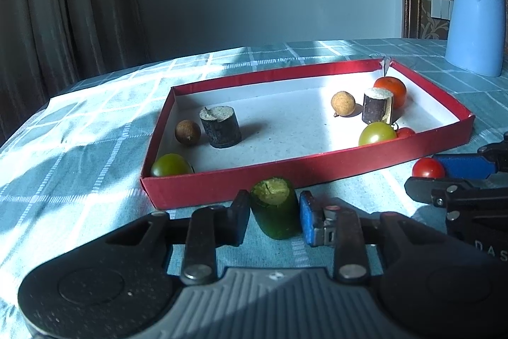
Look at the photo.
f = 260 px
After releasing the dark cut cylinder at column 219, row 120, which way in the camera image should the wrist move to get to the blue kettle at column 477, row 29, right or left?
Answer: right
If someone denied that the brown round fruit at column 187, row 131 is farther from the camera than the blue kettle at column 477, row 29, would they be right or wrong?
Answer: right
Tap the dark cut cylinder at column 219, row 120 on its right side, camera view. Does the dark cut cylinder at column 219, row 120 end up farther or closer, relative to the blue kettle at column 477, row 29?
Answer: farther
Applying a synthetic depth-of-field filter focused right near the lens, which would lose more detail, the dark cut cylinder at column 219, row 120 or the blue kettle at column 477, row 29?
Answer: the blue kettle
